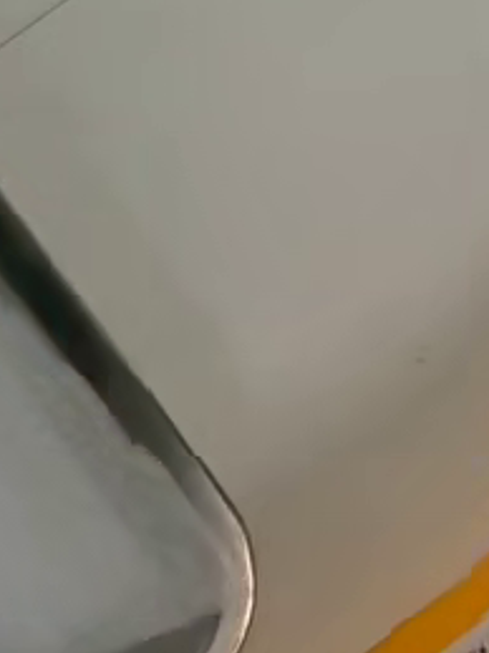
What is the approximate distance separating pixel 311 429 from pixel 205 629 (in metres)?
0.07

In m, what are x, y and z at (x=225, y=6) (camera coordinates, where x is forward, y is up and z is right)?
(0.269, 0.087, -0.005)

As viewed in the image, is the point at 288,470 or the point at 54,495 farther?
the point at 288,470

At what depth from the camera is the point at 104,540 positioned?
0.27 metres

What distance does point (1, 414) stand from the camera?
0.26m

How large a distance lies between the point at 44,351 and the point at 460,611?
142 millimetres

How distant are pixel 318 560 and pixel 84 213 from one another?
0.12m

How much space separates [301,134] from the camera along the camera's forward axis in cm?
28.2

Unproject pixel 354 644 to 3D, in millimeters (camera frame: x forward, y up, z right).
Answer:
(307, -94, 32)

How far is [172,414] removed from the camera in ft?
0.92

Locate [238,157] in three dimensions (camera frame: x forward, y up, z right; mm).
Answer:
(276, 47, -2)

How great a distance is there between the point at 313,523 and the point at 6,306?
111 mm

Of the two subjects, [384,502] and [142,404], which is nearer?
[142,404]

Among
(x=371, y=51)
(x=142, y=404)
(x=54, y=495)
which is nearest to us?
(x=142, y=404)

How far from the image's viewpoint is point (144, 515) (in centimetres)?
27.3

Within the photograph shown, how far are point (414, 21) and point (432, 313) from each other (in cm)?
8.4

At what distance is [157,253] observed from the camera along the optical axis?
0.894ft

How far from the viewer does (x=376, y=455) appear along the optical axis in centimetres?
30.2

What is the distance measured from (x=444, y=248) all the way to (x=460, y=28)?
63 mm

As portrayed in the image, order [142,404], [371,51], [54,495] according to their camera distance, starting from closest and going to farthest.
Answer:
[142,404] → [54,495] → [371,51]

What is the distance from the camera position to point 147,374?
0.905 ft

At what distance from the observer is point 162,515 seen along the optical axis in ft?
0.90
